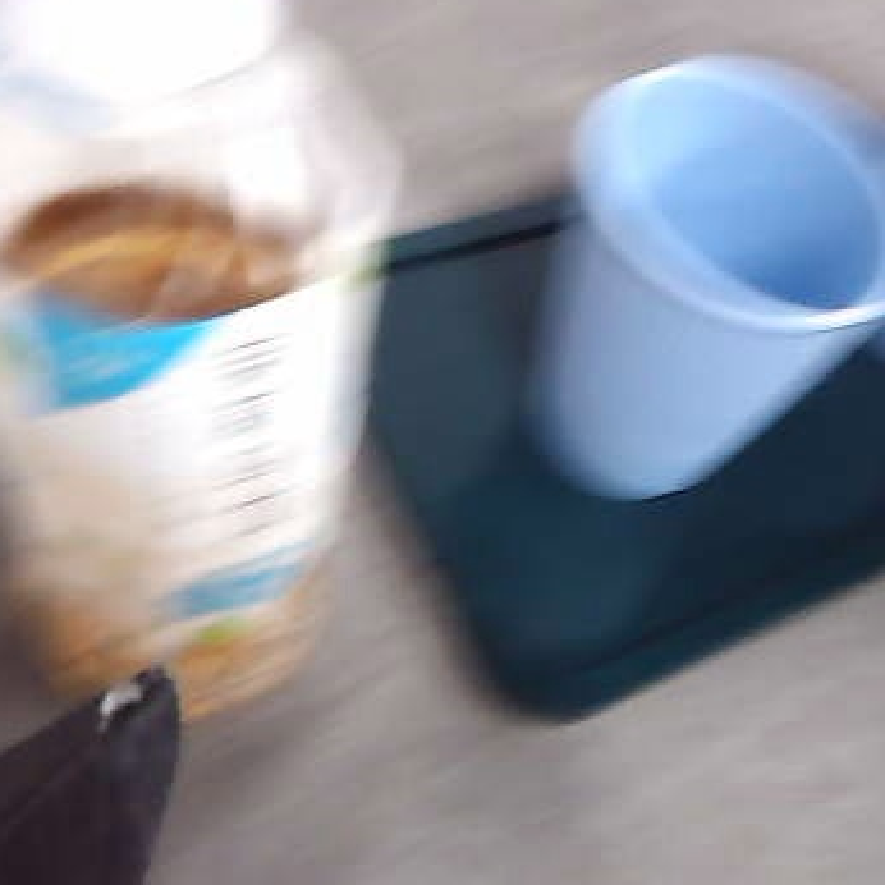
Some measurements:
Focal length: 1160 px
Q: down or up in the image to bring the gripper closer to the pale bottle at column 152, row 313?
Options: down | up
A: up
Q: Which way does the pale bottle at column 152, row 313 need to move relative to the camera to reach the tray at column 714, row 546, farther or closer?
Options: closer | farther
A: farther
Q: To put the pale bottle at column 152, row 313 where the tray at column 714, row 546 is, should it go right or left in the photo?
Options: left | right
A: right
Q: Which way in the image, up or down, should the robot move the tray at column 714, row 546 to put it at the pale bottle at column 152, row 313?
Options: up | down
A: up
